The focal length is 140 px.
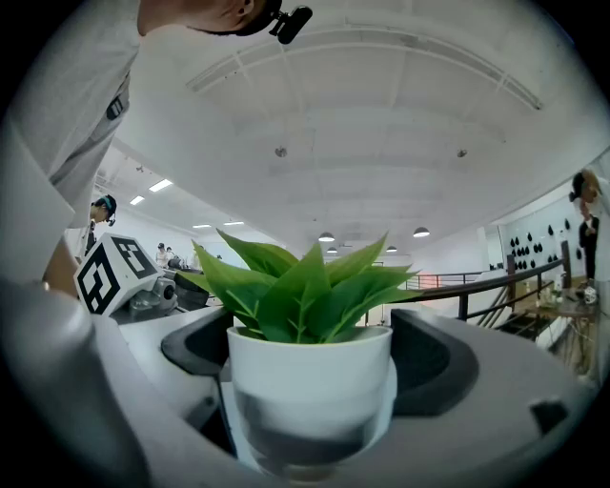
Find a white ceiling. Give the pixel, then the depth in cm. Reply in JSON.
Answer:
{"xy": [380, 123], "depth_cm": 196.5}

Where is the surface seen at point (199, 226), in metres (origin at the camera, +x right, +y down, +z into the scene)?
(-5.335, -0.742, 6.063)

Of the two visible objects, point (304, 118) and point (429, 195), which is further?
point (429, 195)

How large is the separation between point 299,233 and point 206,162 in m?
5.35

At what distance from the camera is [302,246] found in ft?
25.67

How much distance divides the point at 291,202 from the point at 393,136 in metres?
3.64

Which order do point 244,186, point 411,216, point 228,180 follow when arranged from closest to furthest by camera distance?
1. point 228,180
2. point 244,186
3. point 411,216

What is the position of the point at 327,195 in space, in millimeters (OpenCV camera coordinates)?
(609, -1489, 4552)

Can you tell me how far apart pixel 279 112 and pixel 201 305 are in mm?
2819

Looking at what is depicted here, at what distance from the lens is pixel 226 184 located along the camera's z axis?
7.726ft

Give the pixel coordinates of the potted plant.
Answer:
(311, 382)

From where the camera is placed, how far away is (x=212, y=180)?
2031 mm

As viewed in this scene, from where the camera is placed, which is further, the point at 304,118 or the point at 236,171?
the point at 236,171

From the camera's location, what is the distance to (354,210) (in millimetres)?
5211

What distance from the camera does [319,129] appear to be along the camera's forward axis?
2255 millimetres

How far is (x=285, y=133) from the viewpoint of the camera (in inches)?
93.06

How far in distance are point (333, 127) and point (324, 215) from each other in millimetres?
3760

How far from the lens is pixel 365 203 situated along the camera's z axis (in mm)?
4731

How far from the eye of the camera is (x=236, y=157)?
2410 millimetres
